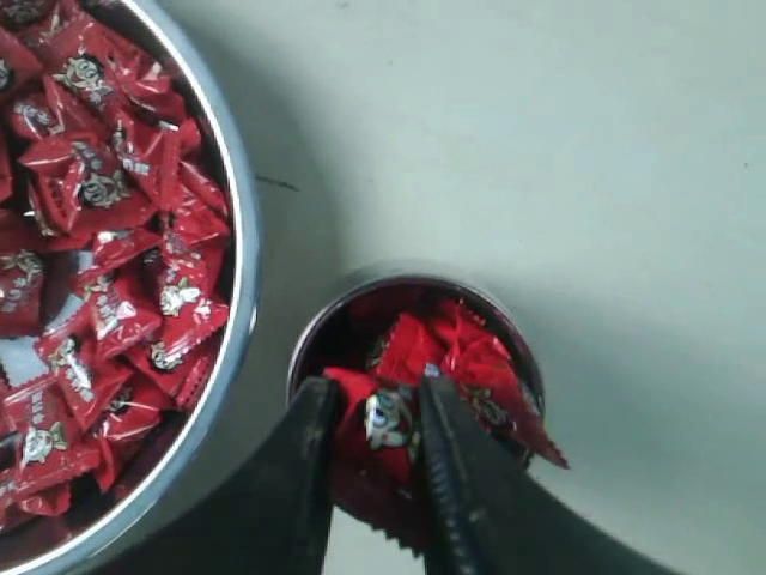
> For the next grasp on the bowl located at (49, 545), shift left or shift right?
left
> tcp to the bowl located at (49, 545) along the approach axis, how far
about 50 millimetres
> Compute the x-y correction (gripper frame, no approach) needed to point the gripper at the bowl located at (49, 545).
left: 108 millimetres; down: 83 millimetres
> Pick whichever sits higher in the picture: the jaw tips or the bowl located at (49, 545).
the jaw tips
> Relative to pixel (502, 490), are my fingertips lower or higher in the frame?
higher
